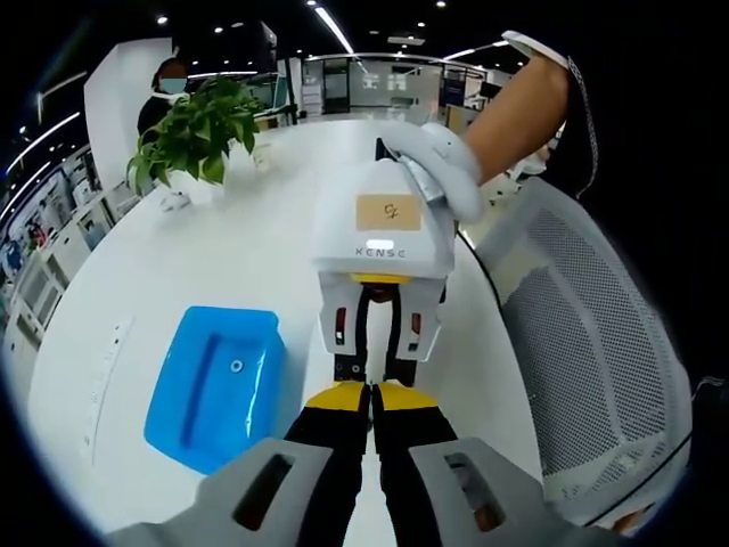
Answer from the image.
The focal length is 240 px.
the surface at [297, 269] depth (inches) = 13.4
the surface at [330, 380] z distance from camera (inches) = 8.8
the surface at [486, 345] depth (inches) = 9.7
sensor-to-surface at [433, 264] distance (inches) = 3.6
the surface at [337, 349] camera depth (inches) = 6.4
